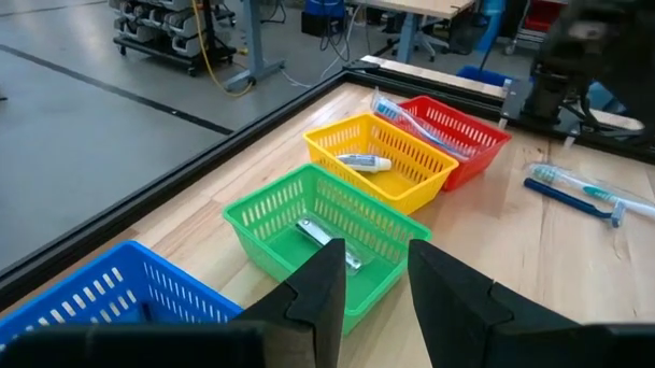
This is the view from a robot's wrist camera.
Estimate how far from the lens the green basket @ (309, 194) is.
37.4 cm

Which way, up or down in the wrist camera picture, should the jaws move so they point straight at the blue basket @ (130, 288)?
Down

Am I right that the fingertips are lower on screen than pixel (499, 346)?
No

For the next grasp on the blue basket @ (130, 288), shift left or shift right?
Left

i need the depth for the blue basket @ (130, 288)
27.0 cm

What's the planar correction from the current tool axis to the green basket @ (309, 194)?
5.2 cm to the left / 7.0 cm down

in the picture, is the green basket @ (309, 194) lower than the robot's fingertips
No

